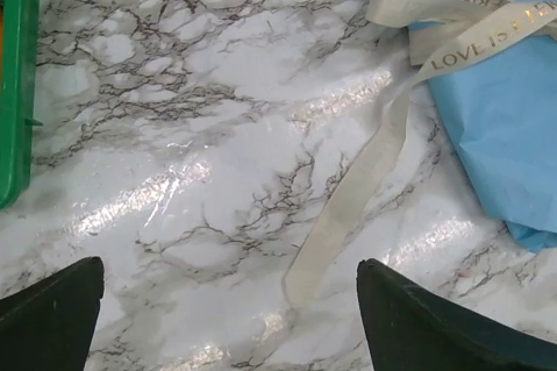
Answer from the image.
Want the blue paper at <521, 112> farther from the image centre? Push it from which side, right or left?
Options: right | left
left

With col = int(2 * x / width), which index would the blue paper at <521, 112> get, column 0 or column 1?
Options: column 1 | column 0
column 1

